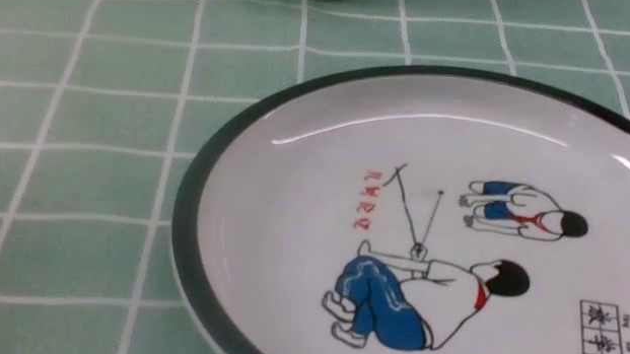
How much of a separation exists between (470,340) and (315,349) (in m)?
0.05

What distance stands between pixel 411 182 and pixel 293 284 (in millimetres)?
68

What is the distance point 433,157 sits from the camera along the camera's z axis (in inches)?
13.78

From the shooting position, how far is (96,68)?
0.40 m

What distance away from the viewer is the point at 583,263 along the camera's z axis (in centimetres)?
30.6

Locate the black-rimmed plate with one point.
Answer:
(466, 265)

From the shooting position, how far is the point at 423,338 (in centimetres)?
28.1

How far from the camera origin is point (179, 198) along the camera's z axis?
0.31m

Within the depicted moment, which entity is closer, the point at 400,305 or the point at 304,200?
the point at 400,305

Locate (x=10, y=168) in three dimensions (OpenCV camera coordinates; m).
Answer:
(-0.107, -0.002, 0.343)

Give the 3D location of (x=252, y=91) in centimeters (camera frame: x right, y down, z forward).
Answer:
(-2.5, -3.5, 38.9)

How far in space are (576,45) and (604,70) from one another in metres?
0.02

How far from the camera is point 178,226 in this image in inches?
11.77

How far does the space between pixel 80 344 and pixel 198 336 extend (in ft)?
0.11

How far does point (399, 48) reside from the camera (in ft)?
1.39

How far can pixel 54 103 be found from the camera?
1.229ft

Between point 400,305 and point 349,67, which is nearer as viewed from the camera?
point 400,305

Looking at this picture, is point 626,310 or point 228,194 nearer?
point 626,310
